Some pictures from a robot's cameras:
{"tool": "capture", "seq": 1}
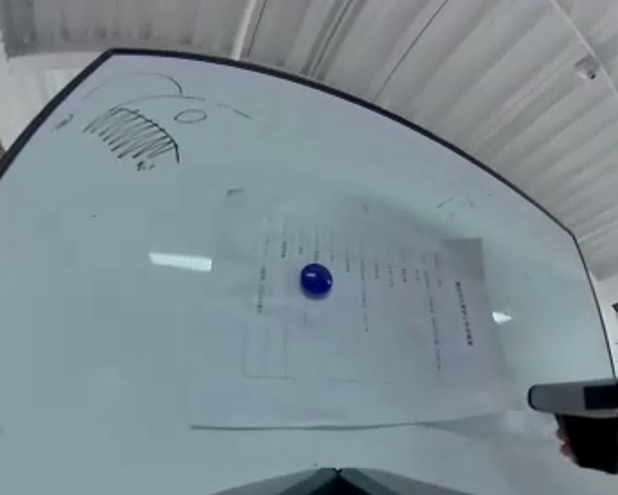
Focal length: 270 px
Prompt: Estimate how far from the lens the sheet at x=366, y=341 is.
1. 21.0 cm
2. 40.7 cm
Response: 1

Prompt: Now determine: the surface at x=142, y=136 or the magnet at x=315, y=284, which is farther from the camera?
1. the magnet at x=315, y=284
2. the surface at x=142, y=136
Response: 2

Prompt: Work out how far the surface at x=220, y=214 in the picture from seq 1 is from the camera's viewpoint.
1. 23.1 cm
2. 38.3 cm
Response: 1

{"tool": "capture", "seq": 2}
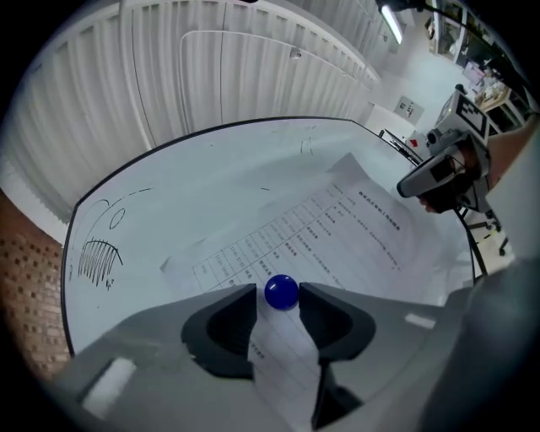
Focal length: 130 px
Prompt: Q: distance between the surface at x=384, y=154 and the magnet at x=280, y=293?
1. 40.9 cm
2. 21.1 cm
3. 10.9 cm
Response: 1

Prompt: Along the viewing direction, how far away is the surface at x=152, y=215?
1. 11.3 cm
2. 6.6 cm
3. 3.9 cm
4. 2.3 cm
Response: 1

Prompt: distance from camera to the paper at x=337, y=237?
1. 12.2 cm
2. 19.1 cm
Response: 1

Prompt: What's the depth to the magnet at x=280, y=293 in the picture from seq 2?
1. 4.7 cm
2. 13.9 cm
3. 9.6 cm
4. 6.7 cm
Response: 3

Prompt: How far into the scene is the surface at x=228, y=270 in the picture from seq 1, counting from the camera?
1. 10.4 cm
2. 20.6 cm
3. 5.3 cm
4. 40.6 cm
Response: 2

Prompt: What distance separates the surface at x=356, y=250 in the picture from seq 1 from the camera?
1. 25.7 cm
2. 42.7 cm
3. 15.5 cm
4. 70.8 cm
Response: 1

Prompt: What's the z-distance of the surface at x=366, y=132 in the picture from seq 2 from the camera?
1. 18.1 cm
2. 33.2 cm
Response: 2

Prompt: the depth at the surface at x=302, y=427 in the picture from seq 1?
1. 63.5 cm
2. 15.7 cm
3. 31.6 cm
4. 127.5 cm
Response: 2

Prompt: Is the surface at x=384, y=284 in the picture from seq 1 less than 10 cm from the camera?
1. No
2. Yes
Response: 1

